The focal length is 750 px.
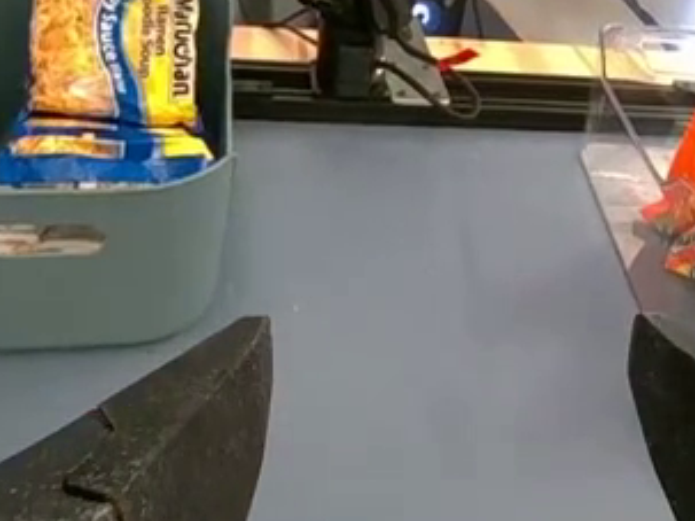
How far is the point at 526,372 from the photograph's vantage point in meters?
0.426

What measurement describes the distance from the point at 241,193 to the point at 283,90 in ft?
0.414

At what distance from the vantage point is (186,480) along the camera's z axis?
0.247 ft

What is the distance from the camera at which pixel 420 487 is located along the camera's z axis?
1.195 feet

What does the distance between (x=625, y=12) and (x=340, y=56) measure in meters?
2.835

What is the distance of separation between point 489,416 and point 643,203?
243mm

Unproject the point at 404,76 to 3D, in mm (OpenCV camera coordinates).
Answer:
(47, -148, 595)

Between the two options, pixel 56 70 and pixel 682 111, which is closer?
pixel 56 70

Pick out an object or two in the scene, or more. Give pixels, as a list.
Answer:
- clear holder (677, 72)

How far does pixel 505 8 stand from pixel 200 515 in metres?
3.121

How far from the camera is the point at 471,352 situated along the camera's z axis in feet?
1.423

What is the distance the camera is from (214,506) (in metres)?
0.083

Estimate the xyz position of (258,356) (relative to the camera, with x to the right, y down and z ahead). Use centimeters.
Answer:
(-1.1, 1.2, 9.8)

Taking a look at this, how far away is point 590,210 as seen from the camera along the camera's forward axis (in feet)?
1.819

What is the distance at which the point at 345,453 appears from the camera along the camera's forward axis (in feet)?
1.235

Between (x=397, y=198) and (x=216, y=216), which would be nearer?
(x=216, y=216)

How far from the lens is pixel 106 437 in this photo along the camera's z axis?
72mm
